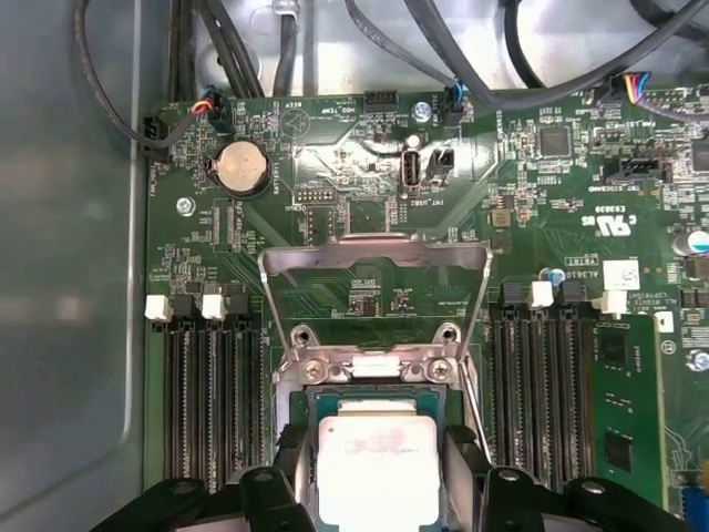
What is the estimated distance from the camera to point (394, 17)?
0.632ft

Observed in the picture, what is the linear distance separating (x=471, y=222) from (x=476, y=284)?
24 millimetres

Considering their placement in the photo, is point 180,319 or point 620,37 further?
point 620,37

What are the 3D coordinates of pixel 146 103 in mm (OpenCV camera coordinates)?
(-83, -68, 177)

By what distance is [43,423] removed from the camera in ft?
0.400

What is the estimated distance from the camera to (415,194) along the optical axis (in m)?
0.171

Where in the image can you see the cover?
(377,258)

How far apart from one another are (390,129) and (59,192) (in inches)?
4.59

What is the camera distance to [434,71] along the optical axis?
183 mm

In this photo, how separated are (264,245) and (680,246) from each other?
0.158 m

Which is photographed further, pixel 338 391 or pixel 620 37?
pixel 620 37

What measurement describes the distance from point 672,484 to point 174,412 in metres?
0.187

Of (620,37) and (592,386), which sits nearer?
(592,386)

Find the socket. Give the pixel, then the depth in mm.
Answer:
(371, 369), 162 mm

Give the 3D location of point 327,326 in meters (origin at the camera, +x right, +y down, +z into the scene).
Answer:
(-0.009, 0.021, 0.169)

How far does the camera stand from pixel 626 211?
0.168m

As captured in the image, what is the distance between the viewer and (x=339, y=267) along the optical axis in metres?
0.172

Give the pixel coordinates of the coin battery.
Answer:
(240, 166)

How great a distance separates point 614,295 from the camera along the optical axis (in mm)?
145

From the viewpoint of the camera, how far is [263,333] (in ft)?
0.556
